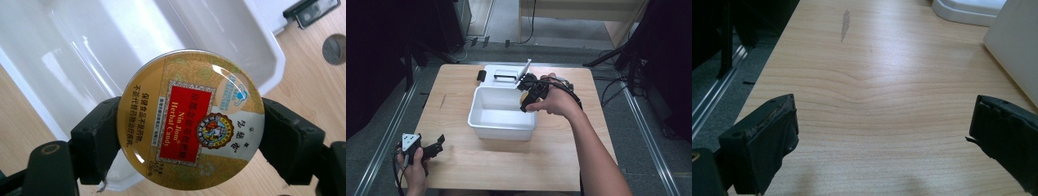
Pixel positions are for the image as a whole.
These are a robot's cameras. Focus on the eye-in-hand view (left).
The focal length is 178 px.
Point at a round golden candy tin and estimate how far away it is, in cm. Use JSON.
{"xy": [190, 119], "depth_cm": 7.9}
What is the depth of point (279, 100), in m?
0.272
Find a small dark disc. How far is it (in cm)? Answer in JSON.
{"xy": [334, 49], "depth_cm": 27.4}
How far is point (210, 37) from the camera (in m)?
0.248
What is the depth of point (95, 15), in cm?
24.4
